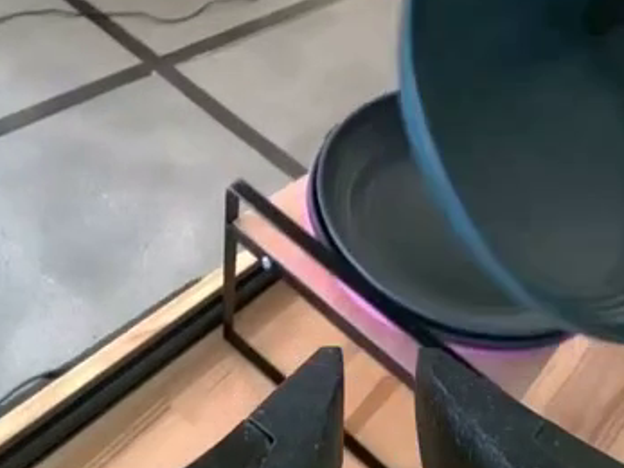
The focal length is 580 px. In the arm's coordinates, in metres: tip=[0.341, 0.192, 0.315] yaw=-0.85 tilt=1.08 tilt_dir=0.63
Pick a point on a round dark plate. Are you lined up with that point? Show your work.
Round dark plate: pixel (378, 220)
Going straight down, the gripper lands: below the image
Gap right in the image ≈ 0.041 m
Gap up in the image ≈ 0.195 m
Image right, in the arm's axes = (cos(yaw), sin(yaw)) = (cos(-0.85), sin(-0.85)) = (0.660, -0.751)
Image up, in the arm's axes = (-sin(yaw), cos(yaw)) = (0.751, 0.660)
Move = gap right × image right + gap up × image up = 0.041 × (0.660, -0.751) + 0.195 × (0.751, 0.660) = (0.174, 0.098) m
Target = tip + move = (0.341, 0.192) + (0.174, 0.098) = (0.515, 0.290) m
Length of the move = √(0.174² + 0.098²) = 0.200 m
Lined up (within 0.02 m)? 0.200 ≥ 0.02, so no
